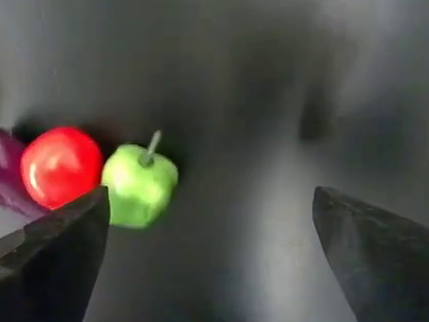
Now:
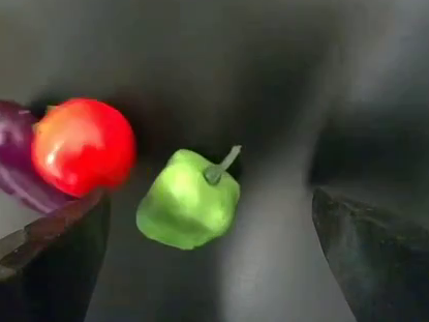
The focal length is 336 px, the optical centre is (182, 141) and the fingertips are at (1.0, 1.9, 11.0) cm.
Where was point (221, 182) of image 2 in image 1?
[155, 164]
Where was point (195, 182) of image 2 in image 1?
[132, 168]
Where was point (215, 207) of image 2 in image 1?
[151, 184]
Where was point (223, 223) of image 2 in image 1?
[160, 196]
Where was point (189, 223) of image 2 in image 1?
[130, 200]
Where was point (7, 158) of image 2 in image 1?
out of view
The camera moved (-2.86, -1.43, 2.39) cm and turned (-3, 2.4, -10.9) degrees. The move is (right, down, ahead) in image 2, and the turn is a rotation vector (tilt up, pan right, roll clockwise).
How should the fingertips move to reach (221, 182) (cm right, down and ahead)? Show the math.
Same point in image 1: (155, 164)
Lens distortion: small
Without the rotation = (155, 164) rotated by (3, -2.4, 10.9) degrees = (139, 140)
Parallax in x = 139 - 221 = -82 px
Pixels from centre = 139 - 182 = -43 px
Depth = (focal length * move right - pixels from centre * move ahead) / parallax = (336 * (-2.86) - (-43) * 2.39) / (-82) = (-960.96 - (-102.77)) / (-82) = -858.19 / (-82) = 10.5 cm
Right of the camera = (x - centre x) * depth / focal length = (221 - 182) * 10.5 / 336 = 1.2 cm
Down from the camera = (y - centre y) * depth / focal length = (182 - 141) * 10.5 / 336 = 1.3 cm
Offset = (right, down, depth) - fingertips = (1.2, 1.3, 10.5) - (1.0, 1.9, 11.0) = (0.2, -0.6, -0.5) cm
Would closing now pinch that exact spot? yes
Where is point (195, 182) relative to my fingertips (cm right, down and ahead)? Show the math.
Same point in image 1: (132, 168)
Lens distortion: small
Without the rotation = (132, 168) rotated by (3, -2.4, 10.9) degrees = (115, 139)
Parallax in x = 115 - 195 = -80 px
Pixels from centre = 115 - 182 = -67 px
Depth = (focal length * move right - pixels from centre * move ahead) / parallax = (336 * (-2.86) - (-67) * 2.39) / (-80) = (-960.96 - (-160.13)) / (-80) = -800.83 / (-80) = 10.0 cm
Right of the camera = (x - centre x) * depth / focal length = (195 - 182) * 10.0 / 336 = 0.4 cm
Down from the camera = (y - centre y) * depth / focal length = (182 - 141) * 10.0 / 336 = 1.2 cm
Offset = (right, down, depth) - fingertips = (0.4, 1.2, 10.0) - (1.0, 1.9, 11.0) = (-0.6, -0.7, -1.0) cm
Would closing now pinch that exact spot? yes
